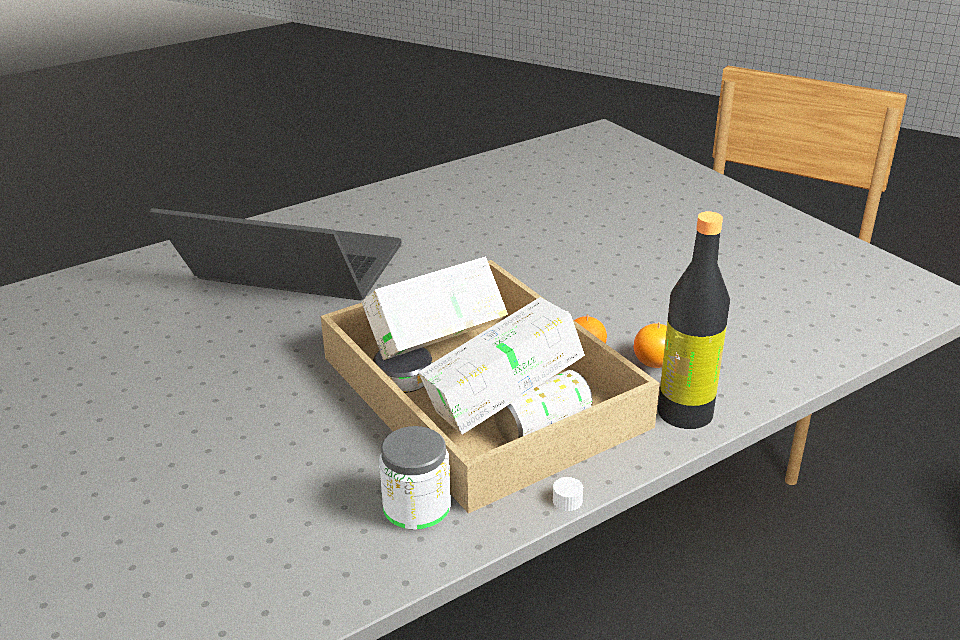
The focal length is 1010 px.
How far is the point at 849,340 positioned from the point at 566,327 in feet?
1.678

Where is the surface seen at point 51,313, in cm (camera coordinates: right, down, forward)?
(-69.2, -1.0, 162.8)

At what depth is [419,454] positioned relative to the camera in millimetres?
1171

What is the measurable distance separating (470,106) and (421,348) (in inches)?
128.66

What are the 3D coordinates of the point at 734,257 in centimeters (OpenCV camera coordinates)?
(44.5, -10.9, 176.3)

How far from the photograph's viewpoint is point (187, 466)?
1309 millimetres

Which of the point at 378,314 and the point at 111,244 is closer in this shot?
the point at 378,314

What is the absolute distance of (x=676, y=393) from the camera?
4.401 ft

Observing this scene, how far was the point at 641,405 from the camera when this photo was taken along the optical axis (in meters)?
1.328

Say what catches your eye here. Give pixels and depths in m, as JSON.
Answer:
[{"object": "bottle", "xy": [695, 333], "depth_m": 1.282}, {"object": "laptop", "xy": [278, 253], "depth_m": 1.575}]

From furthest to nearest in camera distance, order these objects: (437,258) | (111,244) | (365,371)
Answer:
(111,244) → (437,258) → (365,371)

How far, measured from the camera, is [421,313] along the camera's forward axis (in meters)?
1.413

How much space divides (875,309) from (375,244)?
2.776ft

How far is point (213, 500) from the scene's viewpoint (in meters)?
1.255

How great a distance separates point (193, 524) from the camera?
4.002 feet

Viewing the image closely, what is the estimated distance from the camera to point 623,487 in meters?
1.268

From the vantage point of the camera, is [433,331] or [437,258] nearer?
[433,331]

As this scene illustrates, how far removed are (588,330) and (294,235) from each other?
46.2cm
